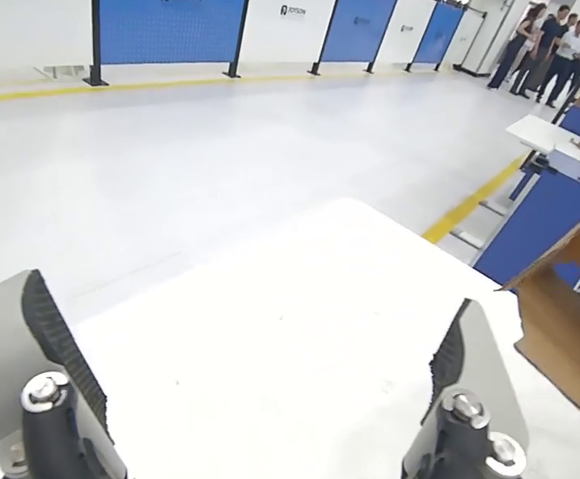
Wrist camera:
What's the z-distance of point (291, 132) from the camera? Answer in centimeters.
312.0 centimeters

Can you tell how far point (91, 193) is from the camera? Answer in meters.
1.785 meters

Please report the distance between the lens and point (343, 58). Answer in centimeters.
514.3 centimeters

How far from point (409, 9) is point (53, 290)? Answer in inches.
233.9 inches

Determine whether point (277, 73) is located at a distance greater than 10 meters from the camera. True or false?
false

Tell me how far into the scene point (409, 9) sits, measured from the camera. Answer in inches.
220.8 inches

